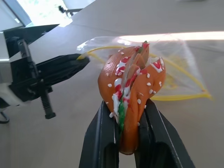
Q: How much farther from the camera is point (173, 45) than point (28, 68)? (Unit: m) Digits only.
A: 0.096
Q: Please report the distance between the lens and the orange snack @ (129, 80). (Unit: m) Digits only.
A: 0.071
Q: need distance the orange snack @ (129, 80) to point (125, 55)
(Unit: m) Digits only.
A: 0.025
Q: Distance from point (113, 92) to point (7, 98)? (Unit: m) Digits only.
A: 0.177
Q: Point (125, 55) or point (134, 112): which one is nearer the camera?
A: point (134, 112)
